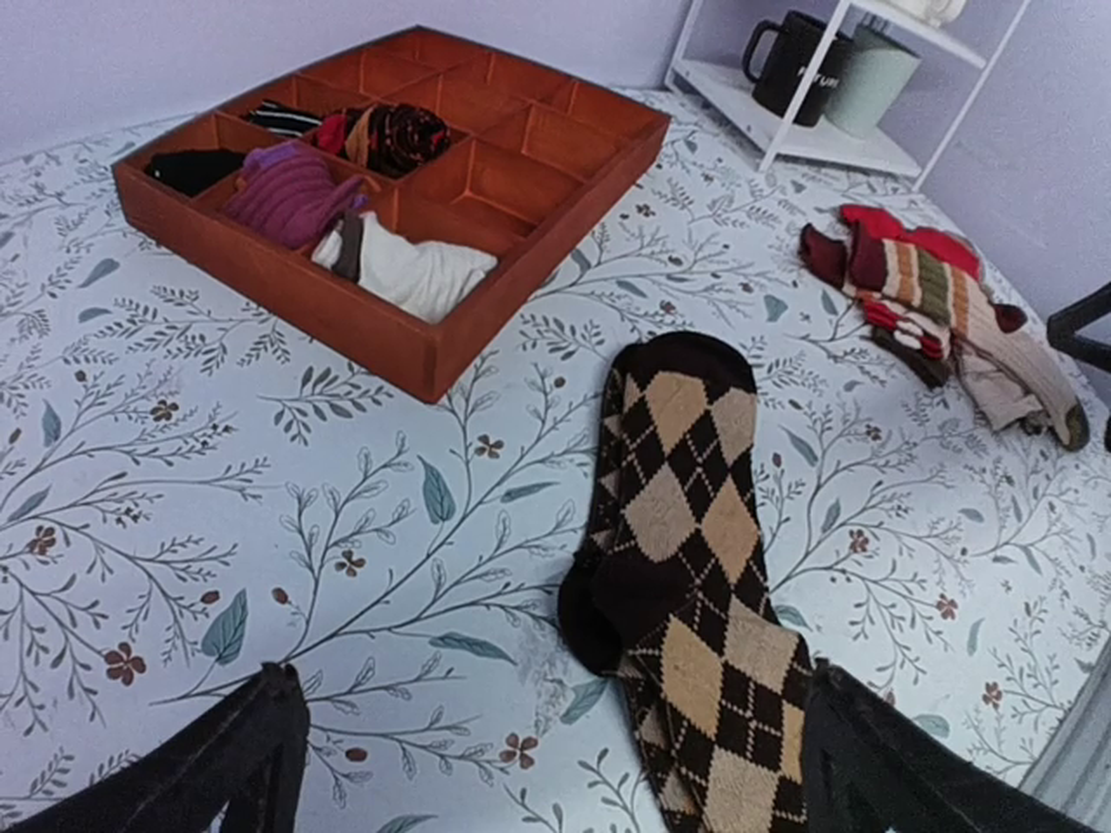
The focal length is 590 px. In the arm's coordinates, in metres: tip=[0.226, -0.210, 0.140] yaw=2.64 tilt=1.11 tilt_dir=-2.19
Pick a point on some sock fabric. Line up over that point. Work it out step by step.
Sock fabric: pixel (290, 200)
Where the gripper would land: (471, 754)
Gap right in the picture ~ -0.126 m
Gap up in the picture ~ 0.244 m
Picture right, in the arm's axes = (cos(yaw), sin(yaw)) = (cos(2.64), sin(2.64)) = (-0.877, 0.481)
Picture up, in the arm's axes = (-sin(yaw), cos(yaw)) = (-0.481, -0.877)
Move = gap right * picture right + gap up * picture up = -0.126 * (-0.877, 0.481) + 0.244 * (-0.481, -0.877) = (-0.007, -0.275) m
Goal = tip + move = (0.226, -0.210) + (-0.007, -0.275) = (0.219, -0.485) m
Length of the move = sqrt((-0.007)**2 + (-0.275)**2) = 0.275 m
Lined up before moving (within 0.02 m)? 0.275 >= 0.02, so no
